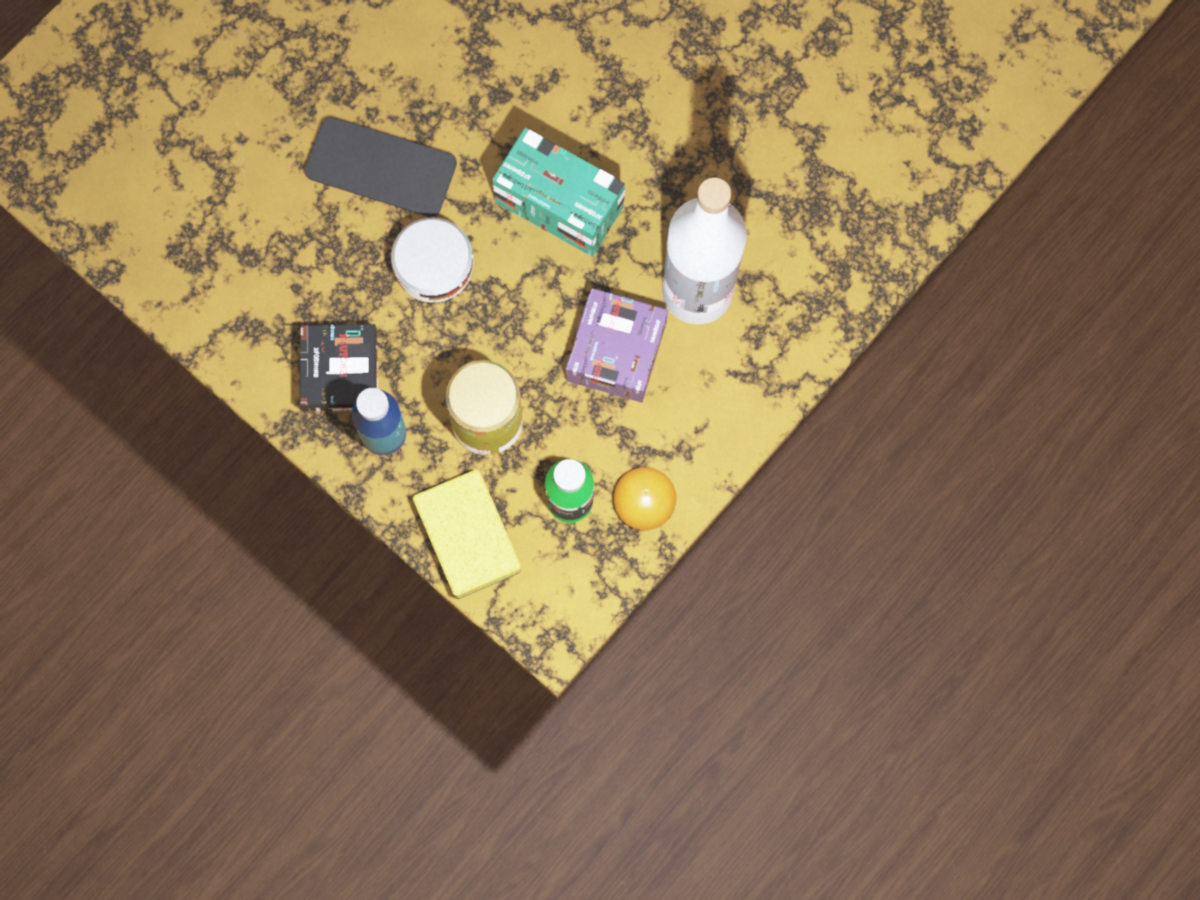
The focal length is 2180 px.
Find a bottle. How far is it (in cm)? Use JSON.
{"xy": [379, 422], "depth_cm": 217.2}
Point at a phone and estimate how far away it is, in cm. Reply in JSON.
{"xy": [380, 166], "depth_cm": 233.9}
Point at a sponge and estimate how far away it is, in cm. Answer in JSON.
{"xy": [467, 534], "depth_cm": 222.8}
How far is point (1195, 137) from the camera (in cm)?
305.2
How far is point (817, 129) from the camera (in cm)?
236.1
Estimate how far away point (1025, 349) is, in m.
2.98
